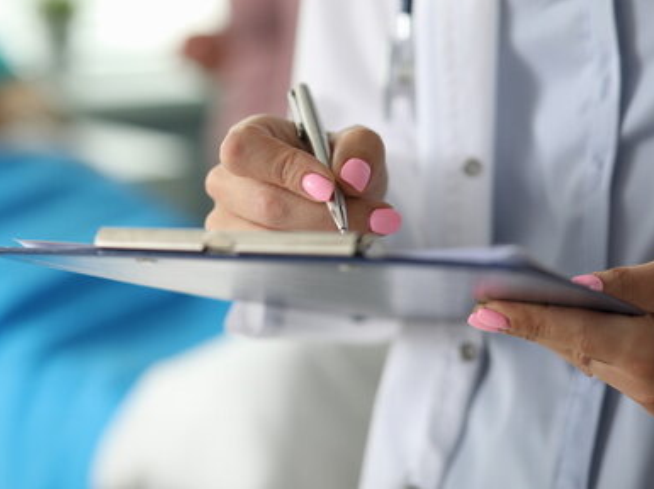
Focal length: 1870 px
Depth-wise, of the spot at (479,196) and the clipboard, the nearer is the clipboard.
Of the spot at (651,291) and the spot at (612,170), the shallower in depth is the spot at (651,291).
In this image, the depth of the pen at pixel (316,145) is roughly 90.4 centimetres.
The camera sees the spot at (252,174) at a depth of 87.9 centimetres.
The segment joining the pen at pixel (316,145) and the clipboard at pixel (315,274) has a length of 11.0 centimetres.
